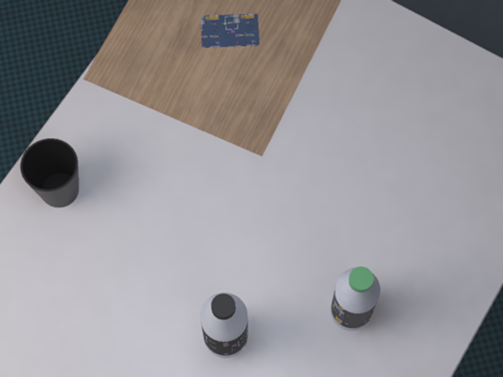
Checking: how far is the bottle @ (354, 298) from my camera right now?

1.44 meters

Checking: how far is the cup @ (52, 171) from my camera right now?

1.62 meters

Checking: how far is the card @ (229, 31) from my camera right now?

1.71 meters

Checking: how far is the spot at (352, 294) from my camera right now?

1.44 meters

